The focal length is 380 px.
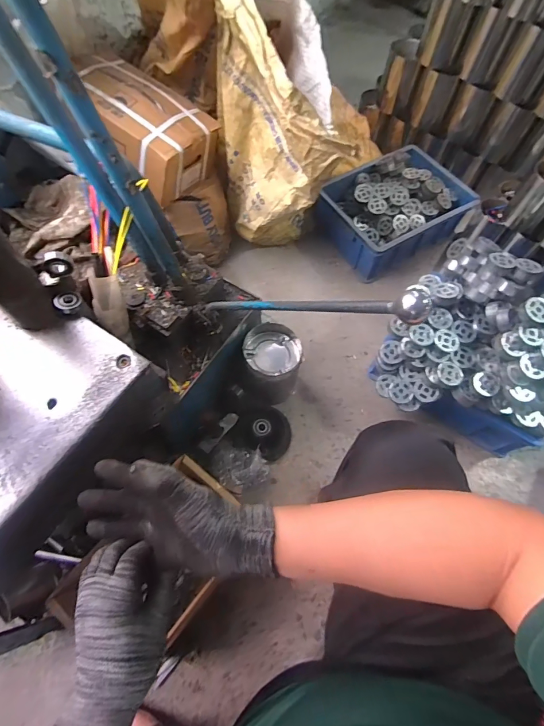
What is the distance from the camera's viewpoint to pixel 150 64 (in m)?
1.028

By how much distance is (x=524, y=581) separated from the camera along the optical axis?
30.1cm

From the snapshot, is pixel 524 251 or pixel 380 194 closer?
pixel 524 251

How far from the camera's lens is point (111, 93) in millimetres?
879

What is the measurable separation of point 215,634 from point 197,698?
10.2 cm

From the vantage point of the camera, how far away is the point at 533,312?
2.426ft

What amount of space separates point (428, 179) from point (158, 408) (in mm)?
1061

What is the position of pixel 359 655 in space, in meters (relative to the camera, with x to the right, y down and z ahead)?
(0.098, 0.329, 0.429)

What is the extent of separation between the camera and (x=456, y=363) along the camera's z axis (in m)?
0.807

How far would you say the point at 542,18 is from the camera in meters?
0.938

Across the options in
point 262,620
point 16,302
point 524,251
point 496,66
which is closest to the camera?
point 16,302

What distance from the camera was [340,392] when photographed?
1026 mm

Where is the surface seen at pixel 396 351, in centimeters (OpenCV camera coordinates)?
(27.0, -2.4, 82.7)

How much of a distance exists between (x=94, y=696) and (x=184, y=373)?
1.566ft

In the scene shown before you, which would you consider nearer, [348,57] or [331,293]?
[331,293]

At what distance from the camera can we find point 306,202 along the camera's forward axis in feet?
3.023

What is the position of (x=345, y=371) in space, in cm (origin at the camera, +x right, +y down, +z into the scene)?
(20.1, 2.4, 104.0)

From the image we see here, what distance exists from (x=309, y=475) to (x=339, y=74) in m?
1.626

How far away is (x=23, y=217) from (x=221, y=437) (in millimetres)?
642

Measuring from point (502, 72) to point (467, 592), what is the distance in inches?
52.64

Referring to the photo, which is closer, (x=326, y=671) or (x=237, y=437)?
(x=326, y=671)

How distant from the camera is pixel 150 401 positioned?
0.585 metres

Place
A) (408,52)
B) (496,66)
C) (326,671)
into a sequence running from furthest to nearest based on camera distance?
(408,52)
(496,66)
(326,671)
